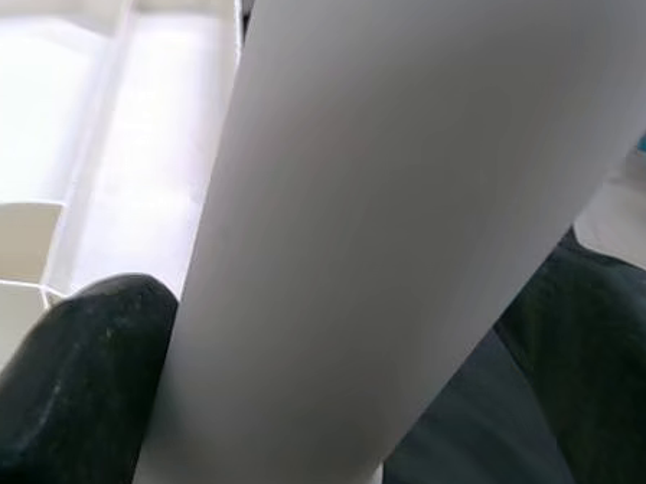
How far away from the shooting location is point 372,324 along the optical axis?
2.43 inches

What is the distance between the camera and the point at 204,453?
0.077 metres

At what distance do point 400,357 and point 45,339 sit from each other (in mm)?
42

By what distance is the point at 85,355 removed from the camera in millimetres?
68

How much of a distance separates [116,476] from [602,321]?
0.202ft

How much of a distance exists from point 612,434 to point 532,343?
1.8cm

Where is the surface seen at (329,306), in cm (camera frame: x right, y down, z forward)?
(0.1, 0.7, 6.1)

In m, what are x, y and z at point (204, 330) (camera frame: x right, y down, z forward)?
(-0.014, 0.011, 0.070)

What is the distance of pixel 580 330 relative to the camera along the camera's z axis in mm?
75

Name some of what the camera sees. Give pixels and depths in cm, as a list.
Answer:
- leg (424, 169): 5.4 cm

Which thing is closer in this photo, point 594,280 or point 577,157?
point 577,157

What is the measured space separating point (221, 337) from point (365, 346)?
1.7cm

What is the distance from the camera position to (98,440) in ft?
0.221

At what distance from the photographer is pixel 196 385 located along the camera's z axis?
0.072 meters

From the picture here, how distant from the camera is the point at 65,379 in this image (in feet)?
0.210

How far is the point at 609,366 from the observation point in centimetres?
7.1
